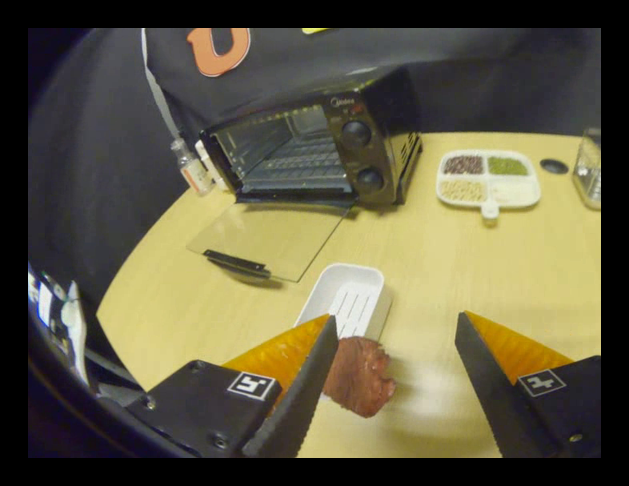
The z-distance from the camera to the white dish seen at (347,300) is 26.7 cm.
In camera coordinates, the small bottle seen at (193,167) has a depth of 62.9 cm.
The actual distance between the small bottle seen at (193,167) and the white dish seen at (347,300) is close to 60.2 cm.
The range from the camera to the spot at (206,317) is 34.1 cm.
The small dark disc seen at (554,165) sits 27.2 cm from the camera.
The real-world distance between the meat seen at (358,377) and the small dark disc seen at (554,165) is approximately 46.7 cm.
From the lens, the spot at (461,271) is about 24.6 cm away.
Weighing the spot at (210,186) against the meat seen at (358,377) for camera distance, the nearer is the meat seen at (358,377).
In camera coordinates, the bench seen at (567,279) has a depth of 17.1 cm.
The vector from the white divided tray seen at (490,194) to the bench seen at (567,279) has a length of 17.1 cm.
